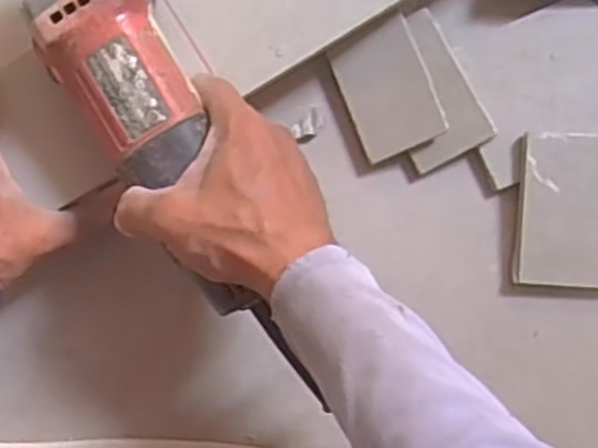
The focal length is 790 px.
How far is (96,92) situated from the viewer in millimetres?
407

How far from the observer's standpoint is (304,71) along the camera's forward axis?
0.517 m

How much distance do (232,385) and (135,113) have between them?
196 millimetres

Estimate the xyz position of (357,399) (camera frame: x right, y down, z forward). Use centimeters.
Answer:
(2.4, 7.2, 33.1)

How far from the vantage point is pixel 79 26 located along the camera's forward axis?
39.9cm

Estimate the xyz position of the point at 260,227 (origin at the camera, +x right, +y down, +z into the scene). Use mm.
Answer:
(-18, 1, 369)

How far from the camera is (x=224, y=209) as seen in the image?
0.373m

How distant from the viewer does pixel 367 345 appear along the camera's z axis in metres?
0.334

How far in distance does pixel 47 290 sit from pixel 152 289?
0.074 meters

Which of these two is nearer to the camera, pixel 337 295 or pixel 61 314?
pixel 337 295

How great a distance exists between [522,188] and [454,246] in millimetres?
54

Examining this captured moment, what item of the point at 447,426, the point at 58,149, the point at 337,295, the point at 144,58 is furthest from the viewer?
the point at 58,149

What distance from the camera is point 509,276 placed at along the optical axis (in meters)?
0.506

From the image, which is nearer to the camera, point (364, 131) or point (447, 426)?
point (447, 426)

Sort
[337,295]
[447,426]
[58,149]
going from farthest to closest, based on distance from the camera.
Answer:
[58,149], [337,295], [447,426]

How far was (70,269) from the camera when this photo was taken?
1.700ft

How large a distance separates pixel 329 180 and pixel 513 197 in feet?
0.372

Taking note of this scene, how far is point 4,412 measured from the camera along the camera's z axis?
1.679 feet

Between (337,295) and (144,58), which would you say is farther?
(144,58)

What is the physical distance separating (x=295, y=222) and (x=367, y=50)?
0.173m

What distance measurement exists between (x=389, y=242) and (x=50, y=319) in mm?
230

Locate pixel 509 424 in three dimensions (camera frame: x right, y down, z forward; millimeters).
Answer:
(81, 78, 318)

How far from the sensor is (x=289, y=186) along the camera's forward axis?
0.388 meters
